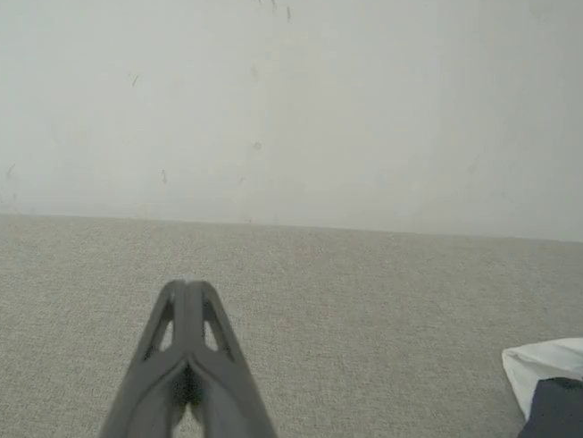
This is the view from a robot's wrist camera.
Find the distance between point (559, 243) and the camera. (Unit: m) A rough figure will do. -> Point (559, 243) sits about 0.52 meters away.
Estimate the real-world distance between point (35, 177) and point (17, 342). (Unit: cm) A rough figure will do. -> About 40 centimeters.
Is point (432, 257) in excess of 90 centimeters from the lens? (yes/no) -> No
